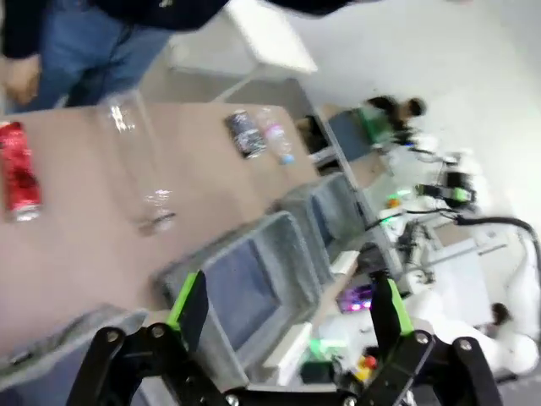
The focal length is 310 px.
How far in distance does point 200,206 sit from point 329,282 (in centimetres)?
40.5

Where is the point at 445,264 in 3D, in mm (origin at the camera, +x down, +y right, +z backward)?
(359, 1106, -1704)

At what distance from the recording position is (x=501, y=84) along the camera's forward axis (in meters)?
2.308

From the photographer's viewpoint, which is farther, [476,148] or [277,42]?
[476,148]

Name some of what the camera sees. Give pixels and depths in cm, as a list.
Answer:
- red can (18, 179): 29.0 cm

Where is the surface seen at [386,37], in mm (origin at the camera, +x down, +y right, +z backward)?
(-1803, 1237, -2753)

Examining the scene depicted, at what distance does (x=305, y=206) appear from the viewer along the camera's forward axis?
26.54 inches

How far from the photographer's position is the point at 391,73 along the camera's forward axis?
2881mm

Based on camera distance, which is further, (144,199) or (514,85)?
(514,85)

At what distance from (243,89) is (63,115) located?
2.374m

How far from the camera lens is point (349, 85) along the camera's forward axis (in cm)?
316.1

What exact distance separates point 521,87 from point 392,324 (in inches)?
138.12

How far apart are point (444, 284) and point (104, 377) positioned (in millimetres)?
2096

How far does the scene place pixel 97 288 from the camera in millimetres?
376

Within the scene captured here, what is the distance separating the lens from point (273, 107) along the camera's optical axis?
37.70 inches

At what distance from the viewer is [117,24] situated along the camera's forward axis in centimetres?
43.6

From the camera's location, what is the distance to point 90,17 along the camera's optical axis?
1.300 ft

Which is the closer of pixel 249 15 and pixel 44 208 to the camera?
pixel 44 208
